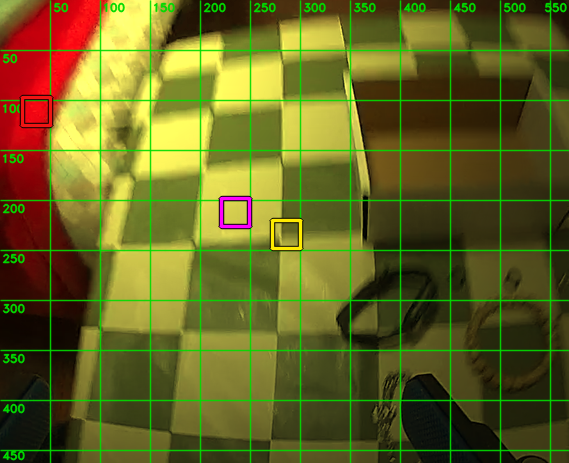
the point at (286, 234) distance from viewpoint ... 35 cm.
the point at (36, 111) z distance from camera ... 43 cm.
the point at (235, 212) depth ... 37 cm.
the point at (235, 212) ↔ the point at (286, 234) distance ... 5 cm.
